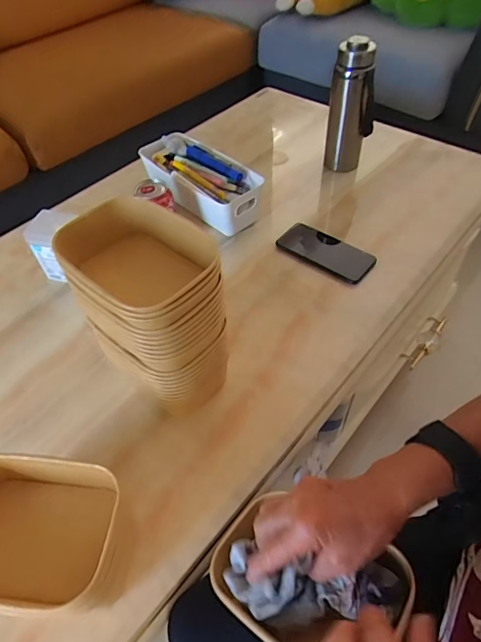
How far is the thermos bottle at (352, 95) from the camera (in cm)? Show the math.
Edges: (358, 34), (345, 173)
Physical span ≈ 25.5 cm
Span in the image = √((358 − 345)² + (173 − 34)²) = 140 px
Focal length ≈ 430 px
Depth = focal length × physical span ÷ span in the image = 430 × 25.5 ÷ 140 = 78.3 cm
